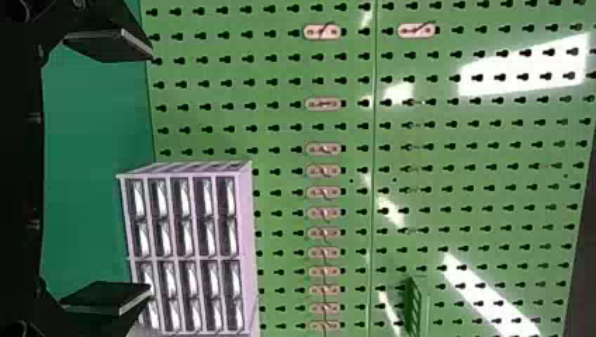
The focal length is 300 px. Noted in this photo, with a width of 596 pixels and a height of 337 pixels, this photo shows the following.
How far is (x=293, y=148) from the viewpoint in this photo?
0.705m

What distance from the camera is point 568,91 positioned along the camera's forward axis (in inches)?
26.00

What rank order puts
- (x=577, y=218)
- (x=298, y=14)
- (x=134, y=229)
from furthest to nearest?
(x=577, y=218) → (x=298, y=14) → (x=134, y=229)

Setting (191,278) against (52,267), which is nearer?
(52,267)

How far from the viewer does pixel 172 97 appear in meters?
0.666

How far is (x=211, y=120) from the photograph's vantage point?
0.675m

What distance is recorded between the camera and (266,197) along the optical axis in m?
0.706

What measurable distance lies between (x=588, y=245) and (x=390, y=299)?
557 mm

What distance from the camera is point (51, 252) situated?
413mm

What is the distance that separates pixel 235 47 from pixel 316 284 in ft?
1.909

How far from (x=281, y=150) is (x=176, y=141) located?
0.239m

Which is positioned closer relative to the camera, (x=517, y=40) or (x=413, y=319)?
(x=517, y=40)

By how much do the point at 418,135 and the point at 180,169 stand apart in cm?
51.4

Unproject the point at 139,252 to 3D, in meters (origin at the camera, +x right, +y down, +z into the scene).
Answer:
(-0.300, 0.156, 0.576)

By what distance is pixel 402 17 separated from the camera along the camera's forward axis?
636 millimetres

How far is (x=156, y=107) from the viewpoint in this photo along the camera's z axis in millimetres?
670

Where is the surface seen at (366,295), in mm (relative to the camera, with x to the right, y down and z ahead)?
(171, 310, 750)

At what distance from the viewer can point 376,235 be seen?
0.722 m

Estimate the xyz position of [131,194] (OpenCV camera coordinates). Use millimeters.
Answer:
(-304, 44, 554)

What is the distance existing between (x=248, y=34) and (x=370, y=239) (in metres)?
0.545

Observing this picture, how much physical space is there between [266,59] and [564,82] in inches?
25.68

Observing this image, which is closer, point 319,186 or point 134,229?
point 134,229

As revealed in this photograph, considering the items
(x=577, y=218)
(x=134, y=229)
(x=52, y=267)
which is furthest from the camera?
(x=577, y=218)
